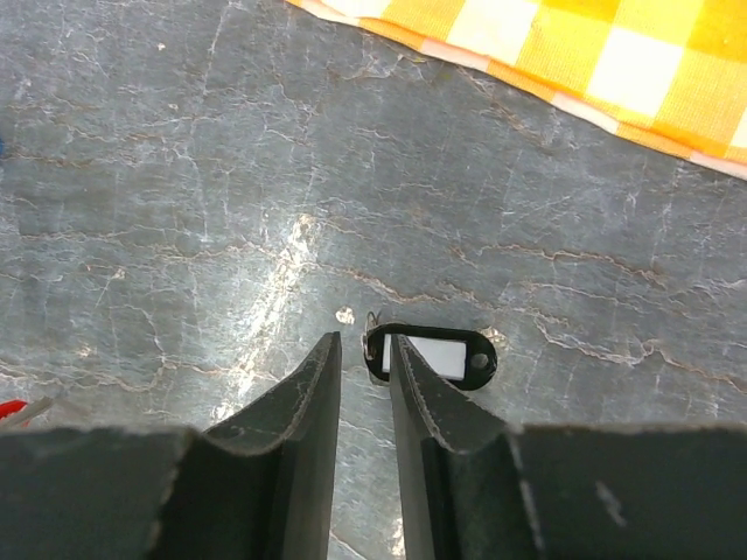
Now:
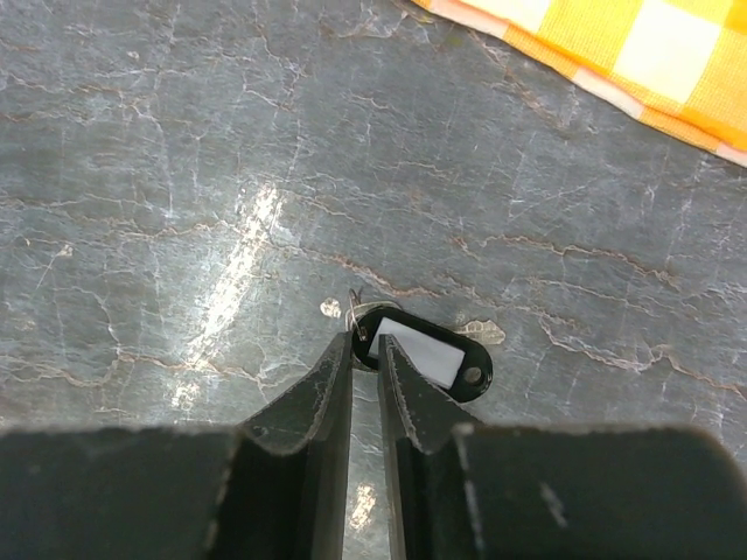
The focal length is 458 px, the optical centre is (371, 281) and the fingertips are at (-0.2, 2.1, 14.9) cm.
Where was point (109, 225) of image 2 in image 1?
[154, 251]
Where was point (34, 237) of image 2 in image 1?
[93, 263]
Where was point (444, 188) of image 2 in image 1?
[441, 205]
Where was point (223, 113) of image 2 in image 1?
[248, 150]
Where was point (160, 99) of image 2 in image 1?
[195, 142]
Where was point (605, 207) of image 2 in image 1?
[590, 214]
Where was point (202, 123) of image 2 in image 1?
[231, 159]
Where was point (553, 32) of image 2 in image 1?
[529, 63]
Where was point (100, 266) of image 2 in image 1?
[148, 286]
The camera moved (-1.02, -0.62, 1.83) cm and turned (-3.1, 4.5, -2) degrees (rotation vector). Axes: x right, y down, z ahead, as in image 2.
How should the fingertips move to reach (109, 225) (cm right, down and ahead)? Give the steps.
Same point in image 1: (154, 251)
Lens distortion: small
Without the rotation = (154, 251) rotated by (3.1, -4.5, 2) degrees = (108, 216)
Parallax in y = 216 - 225 = -9 px, too small to triangulate
Depth ≈ 16.1 cm
Right of the camera = (x - centre x) * depth / focal length = (109 - 371) * 16.1 / 458 = -9.2 cm
Down from the camera = (y - centre y) * depth / focal length = (225 - 281) * 16.1 / 458 = -2.0 cm
From the fingertips = (right, down, depth) - fingertips = (-9.2, -2.0, 16.1) - (-0.2, 2.1, 14.9) = (-9.0, -4.1, 1.2) cm
Between the fingers? no
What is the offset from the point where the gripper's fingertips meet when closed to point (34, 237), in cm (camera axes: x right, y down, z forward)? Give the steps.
Same point in image 1: (93, 263)
Lens distortion: small
Without the rotation = (93, 263) rotated by (3.1, -4.5, 2) degrees = (41, 226)
Parallax in y = 226 - 237 = -11 px
Pixels from centre = 226 - 281 = -55 px
Depth = (focal length * move down - pixels from centre * move ahead) / parallax = (458 * (-0.62) - (-55) * 1.83) / (-11) = (-283.96 - (-100.65)) / (-11) = -183.31 / (-11) = 16.7 cm
Right of the camera ≈ -12.5 cm
Down from the camera ≈ -1.6 cm
From the fingertips = (right, down, depth) - fingertips = (-12.5, -1.6, 16.7) - (-0.2, 2.1, 14.9) = (-12.3, -3.7, 1.8) cm
Between the fingers? no
